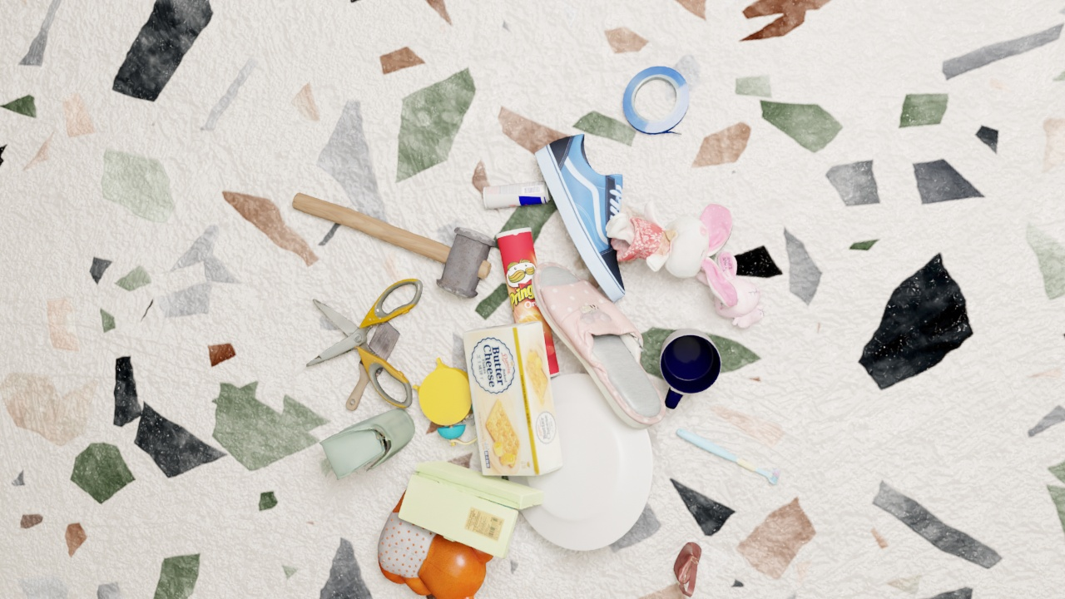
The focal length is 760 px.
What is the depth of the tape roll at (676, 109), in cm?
107.2
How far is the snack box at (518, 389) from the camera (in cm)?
106.5
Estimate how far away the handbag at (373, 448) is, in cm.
111.8
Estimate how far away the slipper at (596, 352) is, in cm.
103.6
